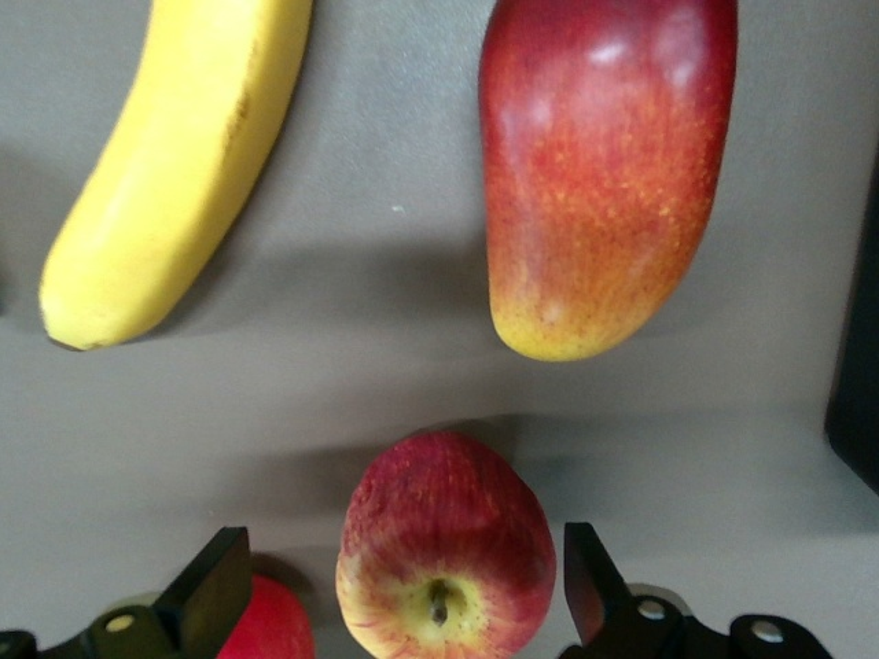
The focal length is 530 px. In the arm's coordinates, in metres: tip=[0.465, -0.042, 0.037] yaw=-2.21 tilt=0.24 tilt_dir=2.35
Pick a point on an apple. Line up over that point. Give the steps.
Apple: at (448, 567)
Spot straight below the gripper: (410, 536)
Gap right in the image ~ 0.012 m
Gap up in the image ~ 0.000 m
Image right, in the arm's axes = (cos(yaw), sin(yaw)) = (cos(-2.21), sin(-2.21)) = (-0.597, -0.803)
Image up, in the arm's axes = (-sin(yaw), cos(yaw)) = (0.803, -0.597)
Move = gap right * image right + gap up * image up = 0.012 * (-0.597, -0.803) + 0.000 * (0.803, -0.597) = (-0.007, -0.010) m
Target = tip + move = (0.465, -0.042) + (-0.007, -0.010) = (0.458, -0.052) m
Length of the move = sqrt((-0.007)**2 + (-0.010)**2) = 0.012 m
Lined up to begin with (within 0.02 m)? 0.012 < 0.02, so yes
